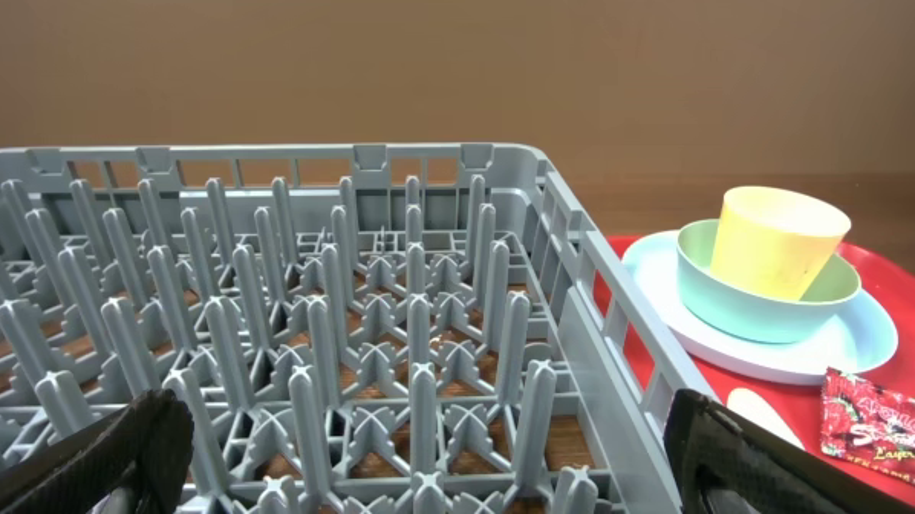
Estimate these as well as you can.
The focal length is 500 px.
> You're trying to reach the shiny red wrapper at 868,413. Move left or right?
right
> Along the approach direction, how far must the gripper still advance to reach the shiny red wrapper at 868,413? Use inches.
5.7
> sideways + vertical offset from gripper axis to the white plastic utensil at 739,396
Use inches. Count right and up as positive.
[+7.8, -6.1]
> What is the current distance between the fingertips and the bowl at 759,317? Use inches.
13.0
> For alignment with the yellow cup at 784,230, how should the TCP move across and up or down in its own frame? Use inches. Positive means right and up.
[+9.2, -2.5]
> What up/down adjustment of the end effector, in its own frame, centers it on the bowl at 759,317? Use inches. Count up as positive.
-4.8
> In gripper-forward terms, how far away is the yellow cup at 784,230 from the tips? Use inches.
8.8
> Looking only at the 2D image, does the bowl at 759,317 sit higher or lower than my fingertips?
higher
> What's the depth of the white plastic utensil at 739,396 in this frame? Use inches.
12.3
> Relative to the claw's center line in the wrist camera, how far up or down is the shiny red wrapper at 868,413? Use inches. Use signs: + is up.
-5.8
